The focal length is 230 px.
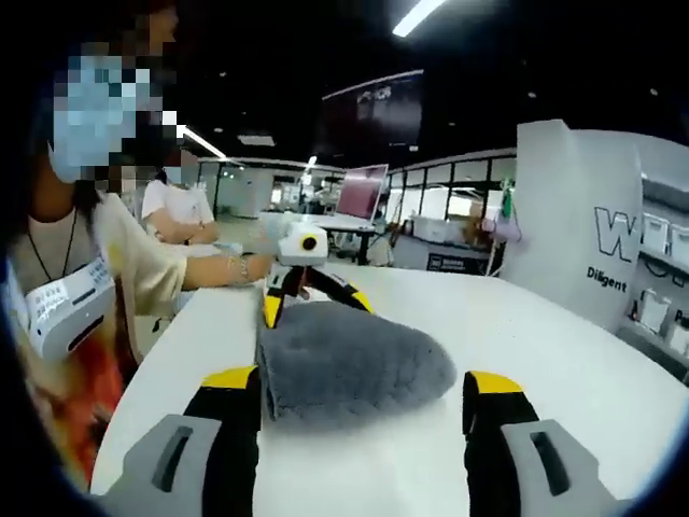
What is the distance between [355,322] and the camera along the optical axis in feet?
0.832

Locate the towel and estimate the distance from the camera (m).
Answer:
[350,372], 0.193 m

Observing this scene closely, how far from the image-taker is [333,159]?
941 mm

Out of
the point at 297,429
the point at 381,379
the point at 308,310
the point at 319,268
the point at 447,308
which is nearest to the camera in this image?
the point at 297,429

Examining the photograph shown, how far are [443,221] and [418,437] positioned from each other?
7.754 ft

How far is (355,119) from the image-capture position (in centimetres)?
80.4

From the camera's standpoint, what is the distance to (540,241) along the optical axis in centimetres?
195.4

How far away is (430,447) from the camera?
0.500ft

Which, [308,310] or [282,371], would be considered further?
[308,310]

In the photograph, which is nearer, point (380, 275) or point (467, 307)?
point (467, 307)

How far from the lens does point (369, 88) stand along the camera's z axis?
72.7 cm

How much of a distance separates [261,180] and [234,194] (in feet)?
2.592

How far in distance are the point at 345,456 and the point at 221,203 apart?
20.365ft

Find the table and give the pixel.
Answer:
(560, 377)

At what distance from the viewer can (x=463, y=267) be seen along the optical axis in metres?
2.372

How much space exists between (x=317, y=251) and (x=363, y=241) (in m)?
0.669

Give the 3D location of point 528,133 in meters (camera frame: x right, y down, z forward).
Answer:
(2.127, -1.692, 1.856)

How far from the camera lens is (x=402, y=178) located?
5.851m

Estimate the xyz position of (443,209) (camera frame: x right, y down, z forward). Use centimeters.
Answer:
(182.6, -126.1, 451.4)
